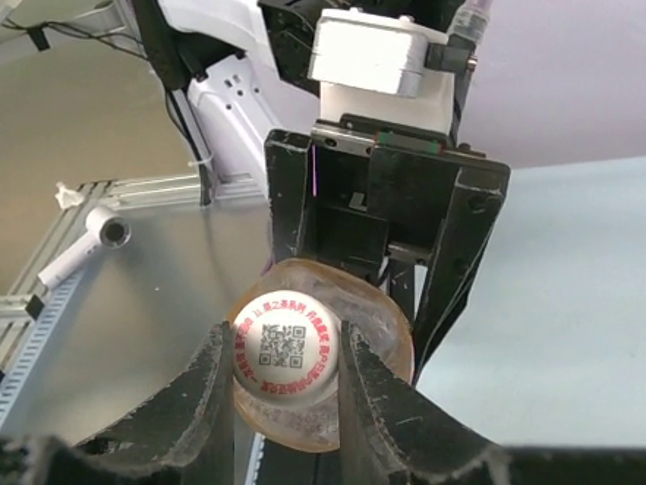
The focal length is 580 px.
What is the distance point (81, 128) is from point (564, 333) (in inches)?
32.72

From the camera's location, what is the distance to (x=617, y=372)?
1.856 ft

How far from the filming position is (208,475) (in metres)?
0.079

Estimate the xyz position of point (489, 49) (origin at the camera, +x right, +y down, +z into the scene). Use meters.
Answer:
(0.218, -0.253, 0.771)

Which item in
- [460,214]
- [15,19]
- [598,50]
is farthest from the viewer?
[15,19]

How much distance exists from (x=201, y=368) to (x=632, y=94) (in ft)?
2.744

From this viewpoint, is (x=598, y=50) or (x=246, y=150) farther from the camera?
(x=598, y=50)

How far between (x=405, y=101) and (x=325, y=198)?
0.068 m

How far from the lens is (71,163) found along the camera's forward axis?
1058 millimetres

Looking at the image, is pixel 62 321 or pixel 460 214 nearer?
pixel 460 214

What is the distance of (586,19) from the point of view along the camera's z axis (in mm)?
731

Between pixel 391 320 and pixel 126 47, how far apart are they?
2.421ft

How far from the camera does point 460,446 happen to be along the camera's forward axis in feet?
0.237

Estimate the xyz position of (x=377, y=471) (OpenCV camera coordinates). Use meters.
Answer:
(0.006, 0.026, 0.064)

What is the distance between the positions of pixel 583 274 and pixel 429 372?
216mm

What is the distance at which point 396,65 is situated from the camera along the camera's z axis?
0.216 metres

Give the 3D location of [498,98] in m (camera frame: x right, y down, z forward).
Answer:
(0.243, -0.199, 0.815)

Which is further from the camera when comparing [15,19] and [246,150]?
[15,19]

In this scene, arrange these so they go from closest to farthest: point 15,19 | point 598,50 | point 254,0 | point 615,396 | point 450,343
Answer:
point 254,0, point 615,396, point 450,343, point 598,50, point 15,19

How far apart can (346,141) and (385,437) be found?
0.693ft

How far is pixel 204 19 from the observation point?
1.543ft

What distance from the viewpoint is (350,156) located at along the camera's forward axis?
0.935 ft

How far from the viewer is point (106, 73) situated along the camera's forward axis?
2.959 ft
